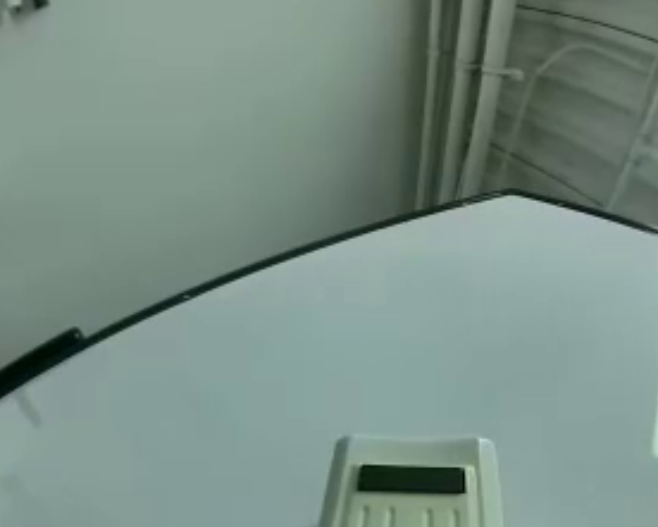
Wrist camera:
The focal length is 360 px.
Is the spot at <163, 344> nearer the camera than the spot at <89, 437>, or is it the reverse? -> spot at <89, 437>
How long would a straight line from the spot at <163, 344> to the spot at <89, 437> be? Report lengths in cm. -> 9.8
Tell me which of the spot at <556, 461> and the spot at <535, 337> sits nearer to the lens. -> spot at <556, 461>
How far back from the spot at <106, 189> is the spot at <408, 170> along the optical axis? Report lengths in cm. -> 62.7
